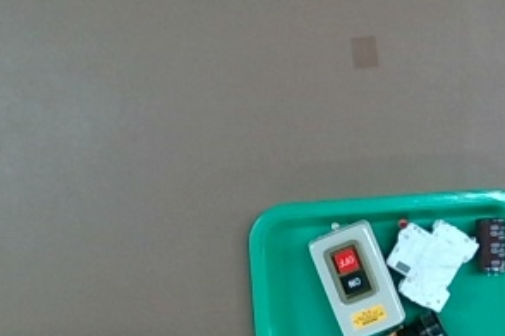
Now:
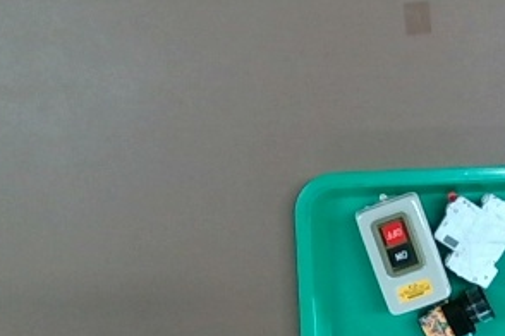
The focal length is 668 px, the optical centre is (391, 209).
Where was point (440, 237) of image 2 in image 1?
[392, 263]
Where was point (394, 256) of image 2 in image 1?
[347, 283]
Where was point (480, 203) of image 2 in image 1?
[430, 228]
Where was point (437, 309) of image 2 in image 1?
[392, 334]
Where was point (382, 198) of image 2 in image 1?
[334, 226]
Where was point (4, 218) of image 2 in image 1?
out of view
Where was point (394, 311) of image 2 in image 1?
out of view
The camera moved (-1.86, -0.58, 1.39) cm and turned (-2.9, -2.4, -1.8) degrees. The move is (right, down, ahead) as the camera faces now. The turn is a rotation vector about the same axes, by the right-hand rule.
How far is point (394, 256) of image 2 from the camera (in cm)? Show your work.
In image 1: (347, 283)
Lens distortion: small
Without the rotation = (347, 283) rotated by (2.9, 2.4, 1.8) degrees = (373, 248)
Disparity in x = 373 − 394 = -21 px
Pixels from centre = 373 − 391 = -18 px
Depth = (focal length × move right − pixels from centre × move ahead) / disparity = (668 × (-1.86) − (-18) × 1.39) / (-21) = (-1242.48 − (-25.02)) / (-21) = -1217.46 / (-21) = 58.0 cm
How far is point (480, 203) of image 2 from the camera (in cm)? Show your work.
In image 1: (430, 228)
Lens distortion: small
Without the rotation = (430, 228) rotated by (2.9, 2.4, 1.8) degrees = (458, 196)
Disparity in x = 458 − 480 = -22 px
Pixels from centre = 458 − 391 = 67 px
Depth = (focal length × move right − pixels from centre × move ahead) / disparity = (668 × (-1.86) − 67 × 1.39) / (-22) = (-1242.48 − 93.13) / (-22) = -1335.61 / (-22) = 60.7 cm
